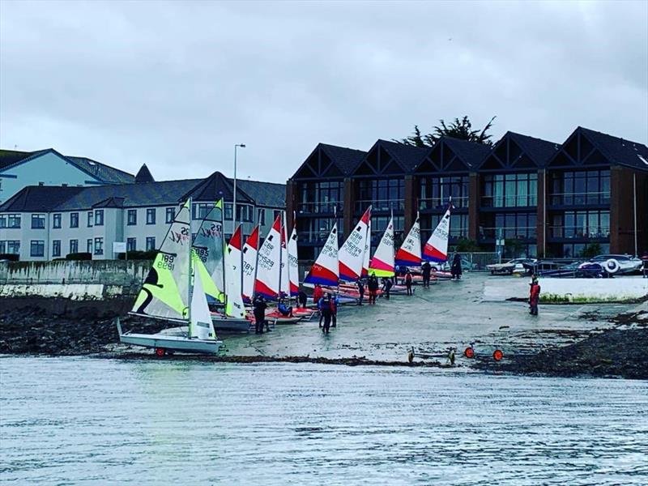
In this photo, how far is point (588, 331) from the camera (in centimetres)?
4466

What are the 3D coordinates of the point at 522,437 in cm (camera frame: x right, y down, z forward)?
(460, 450, 2595)

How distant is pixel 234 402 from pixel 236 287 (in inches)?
686

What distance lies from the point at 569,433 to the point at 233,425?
8116mm

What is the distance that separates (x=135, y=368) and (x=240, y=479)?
751 inches

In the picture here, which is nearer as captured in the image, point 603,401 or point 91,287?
point 603,401

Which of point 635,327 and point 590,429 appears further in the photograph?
point 635,327

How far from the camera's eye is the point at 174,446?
25.4 meters

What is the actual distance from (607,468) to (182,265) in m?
24.2

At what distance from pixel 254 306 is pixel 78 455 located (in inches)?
957

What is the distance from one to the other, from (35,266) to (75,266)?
14.1 feet

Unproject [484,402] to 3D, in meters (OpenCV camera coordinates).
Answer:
(4.38, 4.34, 30.58)

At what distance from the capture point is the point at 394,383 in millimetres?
34625

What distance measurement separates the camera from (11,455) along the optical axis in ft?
80.4

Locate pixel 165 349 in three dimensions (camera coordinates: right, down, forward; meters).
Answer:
(-6.08, 4.09, 43.09)

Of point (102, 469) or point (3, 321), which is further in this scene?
point (3, 321)

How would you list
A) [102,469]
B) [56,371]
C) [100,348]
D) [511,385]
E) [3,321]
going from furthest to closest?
[3,321] → [100,348] → [56,371] → [511,385] → [102,469]

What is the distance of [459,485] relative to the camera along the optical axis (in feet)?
70.7

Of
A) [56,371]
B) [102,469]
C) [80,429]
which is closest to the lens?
[102,469]

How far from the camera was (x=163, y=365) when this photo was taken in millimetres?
40625

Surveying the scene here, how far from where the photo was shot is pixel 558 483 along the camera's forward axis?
2167cm

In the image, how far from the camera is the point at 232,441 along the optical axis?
2575cm

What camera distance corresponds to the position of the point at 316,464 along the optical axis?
76.4 ft
